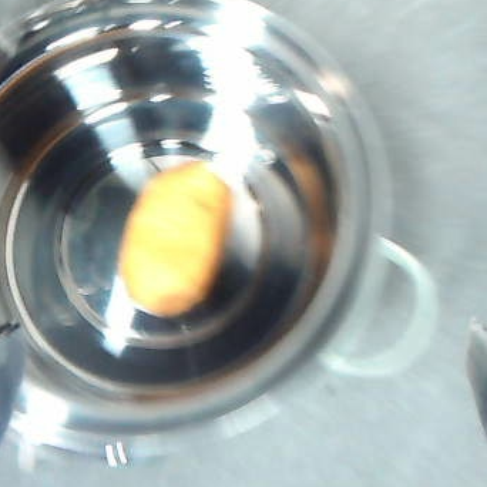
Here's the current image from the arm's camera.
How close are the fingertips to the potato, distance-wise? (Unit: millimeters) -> 210 mm
